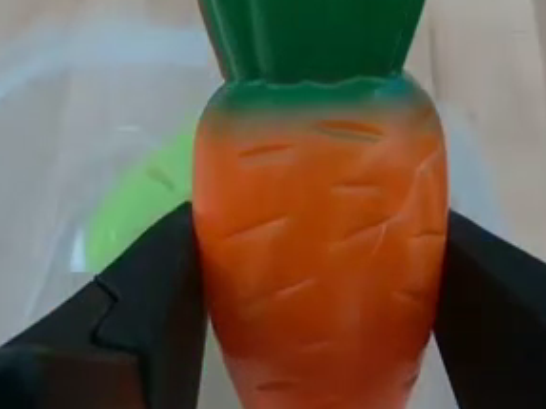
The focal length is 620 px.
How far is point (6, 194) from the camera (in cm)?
20.9
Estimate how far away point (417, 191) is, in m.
0.080
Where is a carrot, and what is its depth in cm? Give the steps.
Position in the image: (320, 147)
Edges: (195, 193), (446, 193)
Size in pixels = 446 − 195 = 251 px
True size ≈ 3.4 cm
Distance from the camera = focal length × true size / size in pixels = 620 × 3.4 / 251 = 8.4 cm
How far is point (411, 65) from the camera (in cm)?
24.3
